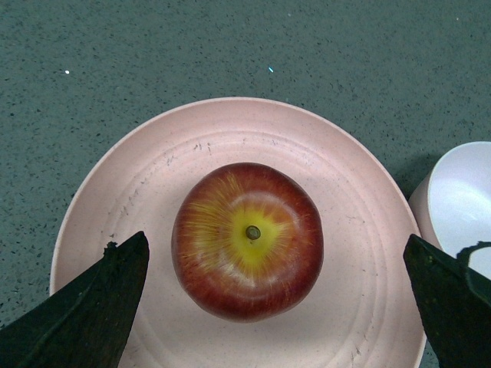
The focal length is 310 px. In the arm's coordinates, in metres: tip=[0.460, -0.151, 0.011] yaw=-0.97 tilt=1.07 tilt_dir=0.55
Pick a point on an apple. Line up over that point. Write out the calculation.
Apple: pixel (248, 247)
Spot straight below the gripper: (259, 276)
Gap right in the image ≈ -0.005 m
Gap up in the image ≈ 0.012 m
Image right, in the arm's axes = (cos(yaw), sin(yaw)) = (cos(-0.97), sin(-0.97)) = (0.565, -0.825)
Image up, in the arm's axes = (-sin(yaw), cos(yaw)) = (0.825, 0.565)
Move = gap right × image right + gap up × image up = -0.005 × (0.565, -0.825) + 0.012 × (0.825, 0.565) = (0.007, 0.011) m
New position = tip + move = (0.460, -0.151) + (0.007, 0.011) = (0.467, -0.140) m
Distance to move = √(0.007² + 0.011²) = 0.013 m
Lined up before moving (within 0.02 m)? 0.013 < 0.02, so yes
